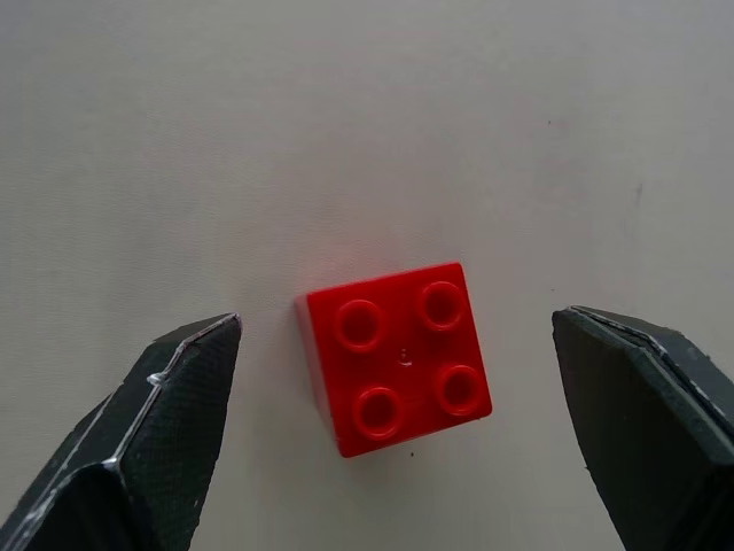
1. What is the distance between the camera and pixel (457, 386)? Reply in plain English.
That's 10.2 centimeters.
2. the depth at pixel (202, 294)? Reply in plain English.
It's roughly 11.2 centimeters from the lens.
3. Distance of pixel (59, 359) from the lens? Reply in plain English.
Estimated at 10.4 centimeters.
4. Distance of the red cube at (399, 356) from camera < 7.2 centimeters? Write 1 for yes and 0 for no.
0
